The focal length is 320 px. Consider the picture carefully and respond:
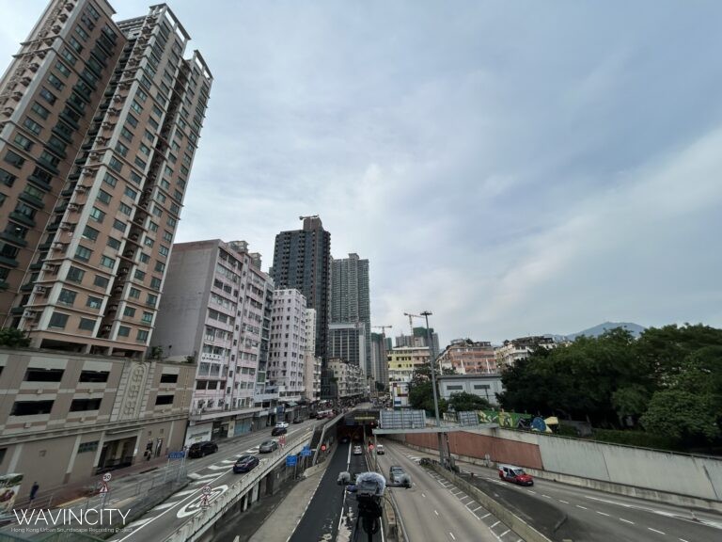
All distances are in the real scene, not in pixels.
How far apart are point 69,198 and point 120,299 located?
15.9m

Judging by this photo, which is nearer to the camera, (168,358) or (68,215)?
(68,215)

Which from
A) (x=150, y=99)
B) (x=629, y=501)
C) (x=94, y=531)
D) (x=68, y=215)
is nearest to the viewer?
(x=94, y=531)

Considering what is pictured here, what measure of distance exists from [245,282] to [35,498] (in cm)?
4575

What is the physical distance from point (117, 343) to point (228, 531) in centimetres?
2749

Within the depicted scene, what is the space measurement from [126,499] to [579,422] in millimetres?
60291

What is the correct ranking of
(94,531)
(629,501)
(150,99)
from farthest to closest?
(150,99), (629,501), (94,531)

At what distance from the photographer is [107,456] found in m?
39.4

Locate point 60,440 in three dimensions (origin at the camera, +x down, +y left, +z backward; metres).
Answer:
(17.78, 31.47, -33.03)

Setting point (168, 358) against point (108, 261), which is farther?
point (168, 358)

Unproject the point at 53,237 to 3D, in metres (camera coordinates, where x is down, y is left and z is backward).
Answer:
(-4.39, 40.53, -41.50)

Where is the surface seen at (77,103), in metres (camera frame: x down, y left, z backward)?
(-25.56, 43.18, -48.03)

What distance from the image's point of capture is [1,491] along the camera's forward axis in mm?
22609

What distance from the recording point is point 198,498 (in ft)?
90.3

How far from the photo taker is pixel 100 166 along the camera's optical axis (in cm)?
4331

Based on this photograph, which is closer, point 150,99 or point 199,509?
point 199,509

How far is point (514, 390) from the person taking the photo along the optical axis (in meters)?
60.2

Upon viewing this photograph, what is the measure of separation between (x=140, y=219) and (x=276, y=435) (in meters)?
44.8

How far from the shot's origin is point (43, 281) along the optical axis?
37.3 m

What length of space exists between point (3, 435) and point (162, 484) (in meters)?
14.9

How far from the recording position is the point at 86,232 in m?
40.3

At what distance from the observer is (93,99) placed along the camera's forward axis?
50.4 metres

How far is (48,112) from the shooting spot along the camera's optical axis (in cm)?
4400
